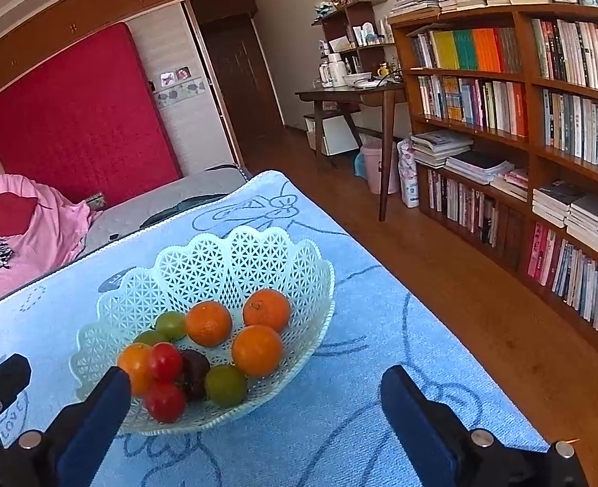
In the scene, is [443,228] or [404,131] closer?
[443,228]

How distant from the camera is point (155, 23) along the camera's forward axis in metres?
2.56

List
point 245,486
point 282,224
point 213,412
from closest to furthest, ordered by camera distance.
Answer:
1. point 245,486
2. point 213,412
3. point 282,224

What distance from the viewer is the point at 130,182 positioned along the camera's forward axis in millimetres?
2799

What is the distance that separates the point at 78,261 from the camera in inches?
19.86

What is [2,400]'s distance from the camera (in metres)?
0.09

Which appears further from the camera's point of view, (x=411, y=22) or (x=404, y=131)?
(x=404, y=131)

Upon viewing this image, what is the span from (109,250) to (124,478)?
0.43m

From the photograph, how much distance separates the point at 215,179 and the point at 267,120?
3.58 m

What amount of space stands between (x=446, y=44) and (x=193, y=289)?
5.208 feet

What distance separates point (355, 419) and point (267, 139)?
4.84 metres

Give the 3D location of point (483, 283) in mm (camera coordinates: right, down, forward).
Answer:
(807, 149, 1275)

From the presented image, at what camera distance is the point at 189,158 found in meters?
3.18

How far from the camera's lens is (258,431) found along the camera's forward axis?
0.19m

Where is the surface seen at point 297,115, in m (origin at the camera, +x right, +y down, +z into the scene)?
(0.014, -1.818, 4.478)

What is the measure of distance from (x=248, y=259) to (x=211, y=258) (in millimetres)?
40

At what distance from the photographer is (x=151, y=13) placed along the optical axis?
2499mm

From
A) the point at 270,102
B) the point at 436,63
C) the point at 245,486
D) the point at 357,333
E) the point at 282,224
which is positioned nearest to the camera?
the point at 245,486

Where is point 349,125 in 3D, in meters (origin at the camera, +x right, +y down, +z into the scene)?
(0.465, -1.048, 2.797)

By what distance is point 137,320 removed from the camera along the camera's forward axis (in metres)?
0.28

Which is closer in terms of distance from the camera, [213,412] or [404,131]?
[213,412]

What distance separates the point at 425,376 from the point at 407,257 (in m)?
1.41

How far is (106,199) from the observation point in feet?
9.07
